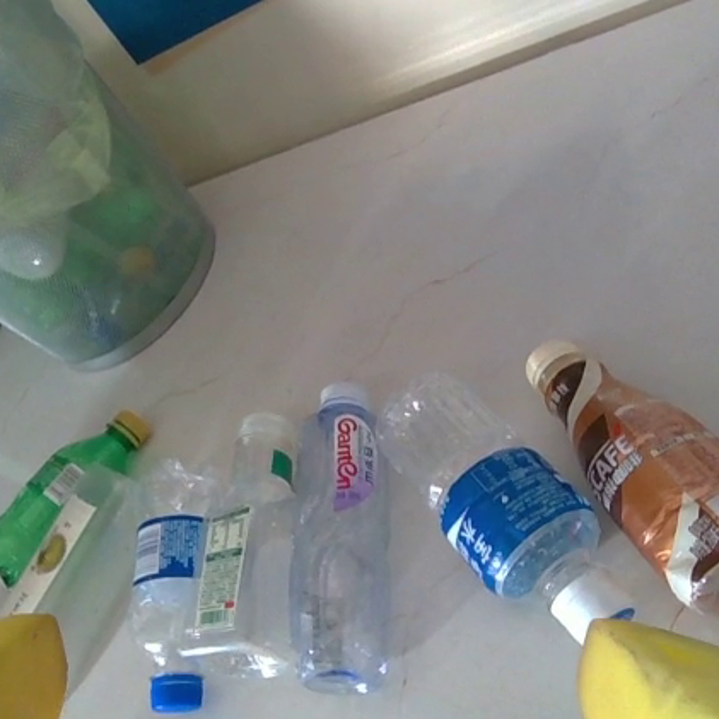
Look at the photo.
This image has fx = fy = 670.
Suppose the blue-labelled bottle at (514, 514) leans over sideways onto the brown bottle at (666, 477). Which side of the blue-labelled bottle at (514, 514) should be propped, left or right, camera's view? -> Right.
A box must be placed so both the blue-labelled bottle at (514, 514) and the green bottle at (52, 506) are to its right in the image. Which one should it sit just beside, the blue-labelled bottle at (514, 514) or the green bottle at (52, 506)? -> The green bottle.
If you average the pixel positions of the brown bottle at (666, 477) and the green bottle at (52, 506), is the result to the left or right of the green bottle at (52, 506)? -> Right.
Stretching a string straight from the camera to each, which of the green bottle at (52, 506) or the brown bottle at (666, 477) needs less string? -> The brown bottle.
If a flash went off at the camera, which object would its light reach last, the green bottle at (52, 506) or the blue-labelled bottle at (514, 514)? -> The green bottle.
